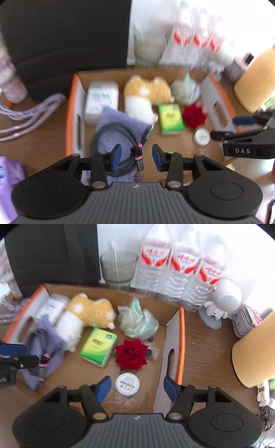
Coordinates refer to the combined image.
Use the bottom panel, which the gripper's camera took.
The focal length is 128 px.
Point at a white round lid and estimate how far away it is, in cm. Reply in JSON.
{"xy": [127, 384], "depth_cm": 21.1}
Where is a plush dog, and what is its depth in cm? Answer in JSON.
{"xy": [86, 317], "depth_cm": 22.1}
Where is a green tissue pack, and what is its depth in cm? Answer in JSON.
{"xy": [98, 349], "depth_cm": 22.0}
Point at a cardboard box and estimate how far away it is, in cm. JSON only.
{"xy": [173, 344], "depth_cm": 21.6}
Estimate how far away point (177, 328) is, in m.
0.215
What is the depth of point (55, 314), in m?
0.222
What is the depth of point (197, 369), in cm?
24.9
